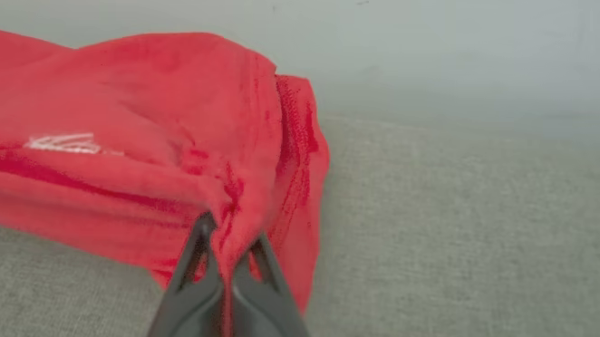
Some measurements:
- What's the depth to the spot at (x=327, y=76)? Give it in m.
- about 0.437 meters
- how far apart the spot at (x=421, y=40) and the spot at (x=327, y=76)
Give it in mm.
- about 86 millimeters
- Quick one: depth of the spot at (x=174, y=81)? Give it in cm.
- about 20.2 centimeters
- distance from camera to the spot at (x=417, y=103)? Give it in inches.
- about 17.9 inches
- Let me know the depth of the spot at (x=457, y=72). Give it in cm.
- about 42.5 centimeters
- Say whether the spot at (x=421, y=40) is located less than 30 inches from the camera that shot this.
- yep
